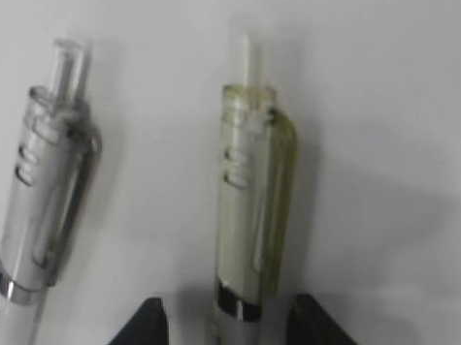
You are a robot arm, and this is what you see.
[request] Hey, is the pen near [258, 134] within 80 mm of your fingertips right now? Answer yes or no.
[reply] Yes.
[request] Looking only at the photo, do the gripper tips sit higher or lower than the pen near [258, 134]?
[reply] Lower.
